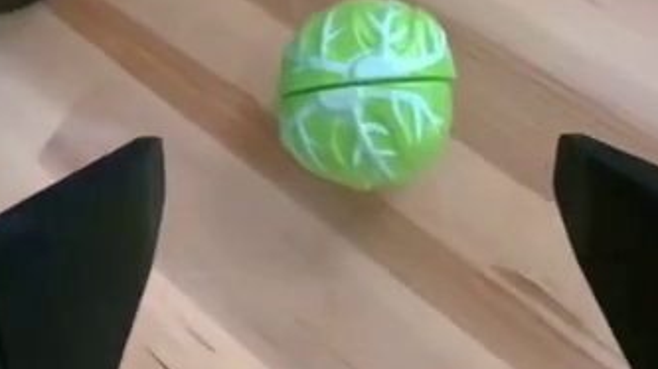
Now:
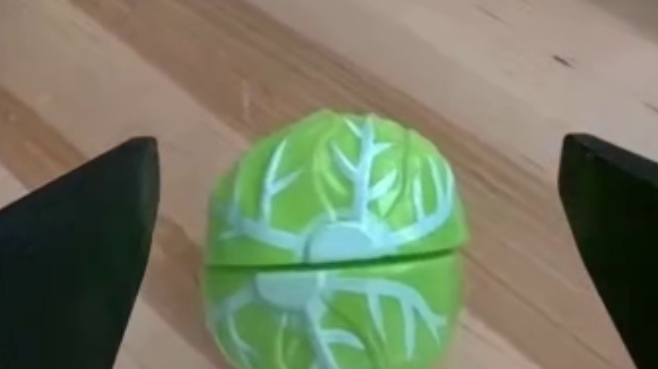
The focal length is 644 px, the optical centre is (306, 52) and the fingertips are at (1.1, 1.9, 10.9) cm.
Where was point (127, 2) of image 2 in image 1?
out of view
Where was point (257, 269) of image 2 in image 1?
[318, 89]
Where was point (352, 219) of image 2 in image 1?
[379, 54]
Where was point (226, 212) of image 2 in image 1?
[296, 56]
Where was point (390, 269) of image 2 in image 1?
[405, 85]
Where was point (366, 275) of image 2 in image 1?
[390, 87]
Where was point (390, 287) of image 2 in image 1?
[405, 95]
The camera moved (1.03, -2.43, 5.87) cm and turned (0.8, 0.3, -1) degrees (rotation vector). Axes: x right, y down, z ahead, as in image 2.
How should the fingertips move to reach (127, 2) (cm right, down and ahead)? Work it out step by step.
Match in image 1: out of view, so can't triangulate
Estimated depth ≈ 17.1 cm
Right of the camera = (x - centre x) * depth / focal length = (127 - 306) * 17.1 / 644 = -4.8 cm
Down from the camera = (y - centre y) * depth / focal length = (2 - 52) * 17.1 / 644 = -1.3 cm
Offset = (right, down, depth) - fingertips = (-4.8, -1.3, 17.1) - (1.1, 1.9, 10.9) = (-5.9, -3.2, 6.2) cm
Between the fingers? no
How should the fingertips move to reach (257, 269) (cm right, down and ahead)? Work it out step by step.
Match in image 1: (318, 89)
Lens distortion: small
Corrected for the turn = (318, 89) rotated by (-0.8, -0.3, 1) degrees = (314, 98)
Disparity in y = 98 - 269 = -171 px
Pixels from centre = 98 - 52 = 46 px
Depth = (focal length * move down - pixels from centre * move ahead) / disparity = (644 * (-2.43) - 46 * 5.87) / (-171) = (-1564.92 - 270.02) / (-171) = -1834.94 / (-171) = 10.7 cm
Right of the camera = (x - centre x) * depth / focal length = (257 - 306) * 10.7 / 644 = -0.8 cm
Down from the camera = (y - centre y) * depth / focal length = (269 - 52) * 10.7 / 644 = 3.6 cm
Offset = (right, down, depth) - fingertips = (-0.8, 3.6, 10.7) - (1.1, 1.9, 10.9) = (-1.9, 1.7, -0.2) cm
Between the fingers? maybe
